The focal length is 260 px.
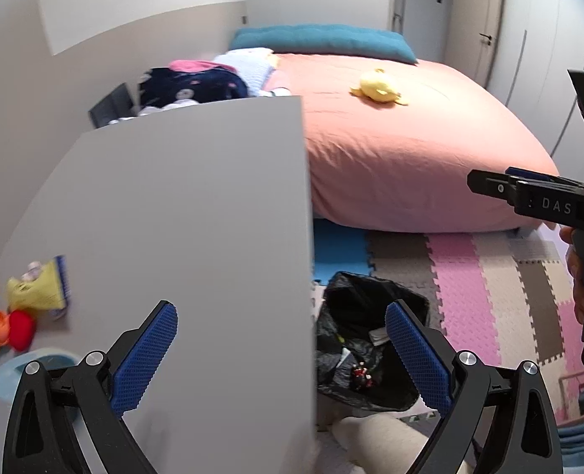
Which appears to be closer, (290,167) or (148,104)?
(290,167)

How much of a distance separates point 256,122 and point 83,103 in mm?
451

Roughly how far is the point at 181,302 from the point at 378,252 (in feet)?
3.265

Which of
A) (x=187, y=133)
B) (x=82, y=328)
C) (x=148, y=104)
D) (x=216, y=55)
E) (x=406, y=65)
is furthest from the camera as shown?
(x=406, y=65)

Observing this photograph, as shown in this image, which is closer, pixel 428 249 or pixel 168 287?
pixel 168 287

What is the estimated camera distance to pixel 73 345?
6.03 inches

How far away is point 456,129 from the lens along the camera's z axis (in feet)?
2.912

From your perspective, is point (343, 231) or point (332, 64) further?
point (332, 64)

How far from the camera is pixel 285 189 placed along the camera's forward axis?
256 millimetres

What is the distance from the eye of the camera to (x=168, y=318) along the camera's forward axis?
9.8cm

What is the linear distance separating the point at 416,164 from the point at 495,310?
0.747 metres

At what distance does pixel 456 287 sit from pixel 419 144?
2.025 ft

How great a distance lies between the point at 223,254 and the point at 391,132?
85.6 centimetres

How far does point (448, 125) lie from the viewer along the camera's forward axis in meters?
0.903

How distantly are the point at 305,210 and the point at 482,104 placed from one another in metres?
1.657

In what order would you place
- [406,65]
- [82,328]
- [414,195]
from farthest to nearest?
[406,65], [414,195], [82,328]

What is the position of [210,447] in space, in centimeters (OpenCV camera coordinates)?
(-5.2, 13.8, 12.1)

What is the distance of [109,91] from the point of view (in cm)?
46.6

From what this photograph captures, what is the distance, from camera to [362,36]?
1451 mm

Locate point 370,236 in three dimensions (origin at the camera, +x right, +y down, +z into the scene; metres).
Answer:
(0.349, -0.002, 1.118)

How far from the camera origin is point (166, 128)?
36.1cm

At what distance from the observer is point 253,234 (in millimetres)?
223

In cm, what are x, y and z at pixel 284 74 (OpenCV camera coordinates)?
(-3.1, -75.8, 103.2)
